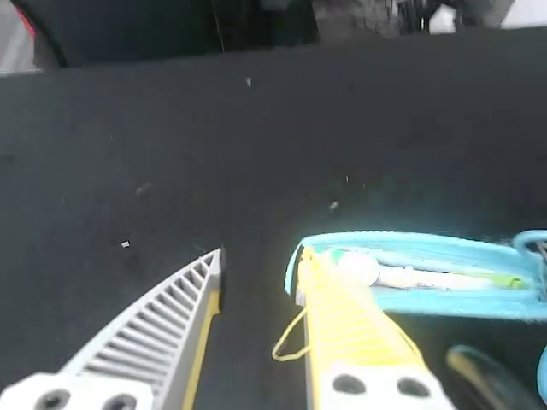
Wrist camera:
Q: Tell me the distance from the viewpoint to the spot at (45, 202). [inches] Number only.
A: 18.1
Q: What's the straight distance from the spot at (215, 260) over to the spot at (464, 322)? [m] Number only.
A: 0.291
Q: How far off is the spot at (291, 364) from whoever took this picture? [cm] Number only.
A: 34.1
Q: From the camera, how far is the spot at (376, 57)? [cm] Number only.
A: 52.5
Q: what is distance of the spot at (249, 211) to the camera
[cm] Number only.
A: 42.5
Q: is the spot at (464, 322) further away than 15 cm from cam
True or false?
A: true
